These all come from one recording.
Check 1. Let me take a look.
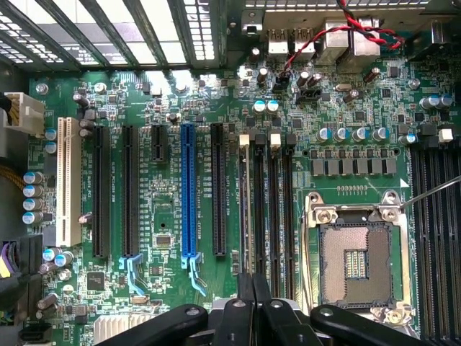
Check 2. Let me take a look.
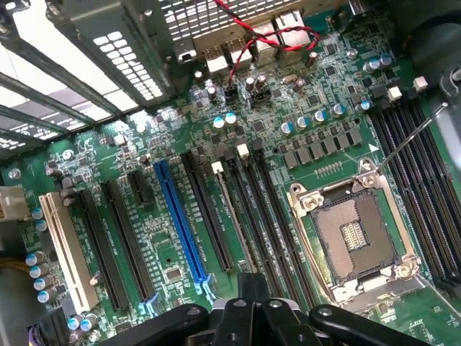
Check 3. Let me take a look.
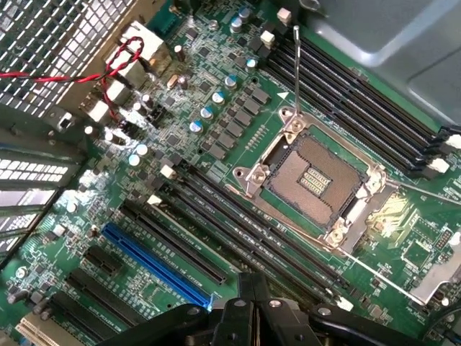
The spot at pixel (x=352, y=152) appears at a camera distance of 0.21 metres.
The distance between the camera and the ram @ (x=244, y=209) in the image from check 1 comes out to 0.20 metres.
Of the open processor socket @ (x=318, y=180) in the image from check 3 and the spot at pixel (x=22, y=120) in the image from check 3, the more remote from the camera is the open processor socket @ (x=318, y=180) in the image from check 3.
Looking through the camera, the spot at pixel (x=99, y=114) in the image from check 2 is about 0.20 metres away.
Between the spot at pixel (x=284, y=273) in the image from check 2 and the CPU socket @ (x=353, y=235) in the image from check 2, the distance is 0.06 metres.
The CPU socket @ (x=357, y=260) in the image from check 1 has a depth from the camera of 0.20 metres.
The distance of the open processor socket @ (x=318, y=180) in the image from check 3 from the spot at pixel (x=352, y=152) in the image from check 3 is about 0.03 metres.
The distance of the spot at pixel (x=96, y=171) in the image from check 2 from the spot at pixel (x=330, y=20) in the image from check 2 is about 0.21 metres.
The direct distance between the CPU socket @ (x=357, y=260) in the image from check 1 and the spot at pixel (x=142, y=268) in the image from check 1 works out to 0.15 metres.
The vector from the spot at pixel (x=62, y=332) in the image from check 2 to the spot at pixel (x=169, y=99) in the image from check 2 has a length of 0.18 metres.
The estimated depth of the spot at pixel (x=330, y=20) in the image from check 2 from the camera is 0.22 metres.
